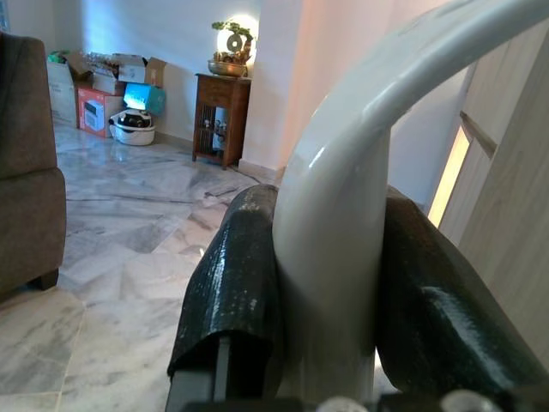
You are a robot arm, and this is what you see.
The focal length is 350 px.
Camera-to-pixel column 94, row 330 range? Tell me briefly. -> Approximately 105.7 cm.
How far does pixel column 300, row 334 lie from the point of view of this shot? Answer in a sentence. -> The camera is 6.5 cm from pixel column 300, row 334.
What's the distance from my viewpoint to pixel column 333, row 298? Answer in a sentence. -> The depth is 6.2 cm.
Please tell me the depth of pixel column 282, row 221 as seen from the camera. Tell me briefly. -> 6.1 cm.
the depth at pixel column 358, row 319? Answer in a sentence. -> It's about 6.5 cm away.
